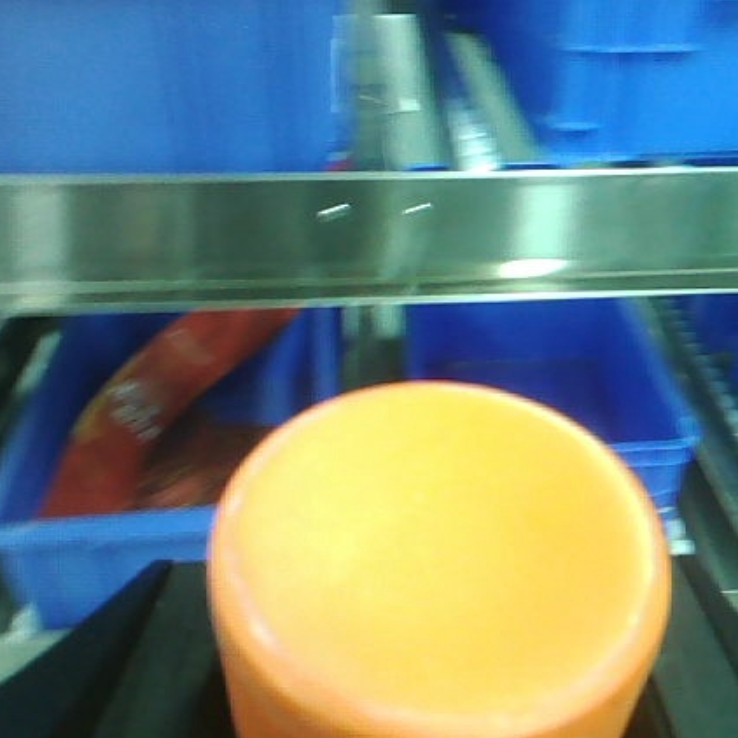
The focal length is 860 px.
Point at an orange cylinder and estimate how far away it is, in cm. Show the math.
Pixel: (439, 581)
Edges: (212, 604), (667, 604)
Span in the image = 667 - 212 = 455 px
Physical span: about 4.4 cm
Depth = focal length * physical span / span in the image = 860 * 4.4 / 455 = 8.3 cm
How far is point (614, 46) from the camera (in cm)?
64.7
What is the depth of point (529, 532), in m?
0.086
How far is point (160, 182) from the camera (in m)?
0.577
